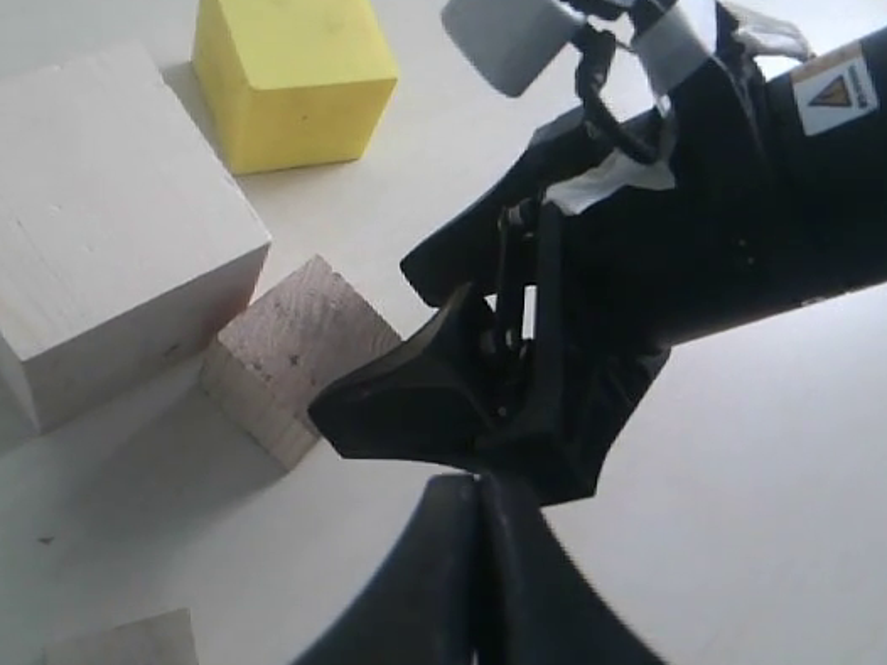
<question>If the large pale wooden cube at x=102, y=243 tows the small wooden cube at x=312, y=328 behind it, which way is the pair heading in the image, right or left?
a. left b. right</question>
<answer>a. left</answer>
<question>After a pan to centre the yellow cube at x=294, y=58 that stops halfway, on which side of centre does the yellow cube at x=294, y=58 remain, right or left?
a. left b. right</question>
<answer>a. left</answer>
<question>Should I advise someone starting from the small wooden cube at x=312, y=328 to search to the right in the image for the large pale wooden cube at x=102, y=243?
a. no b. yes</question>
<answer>a. no</answer>
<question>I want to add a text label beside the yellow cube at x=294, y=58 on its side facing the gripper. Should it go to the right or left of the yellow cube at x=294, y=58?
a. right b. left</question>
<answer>a. right</answer>
